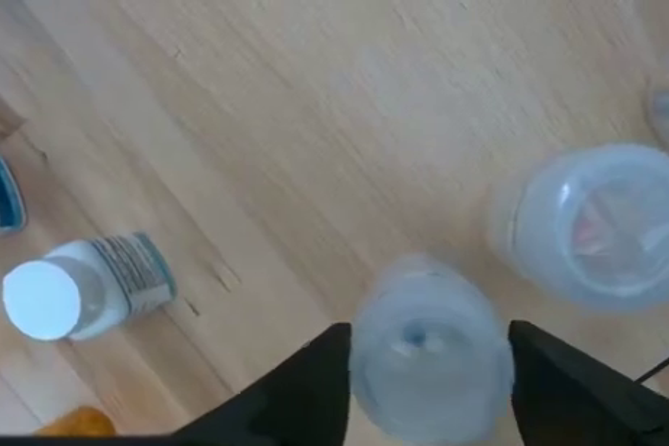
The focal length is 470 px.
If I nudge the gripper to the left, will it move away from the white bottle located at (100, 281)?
no
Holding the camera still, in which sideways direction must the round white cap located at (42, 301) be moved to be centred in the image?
right
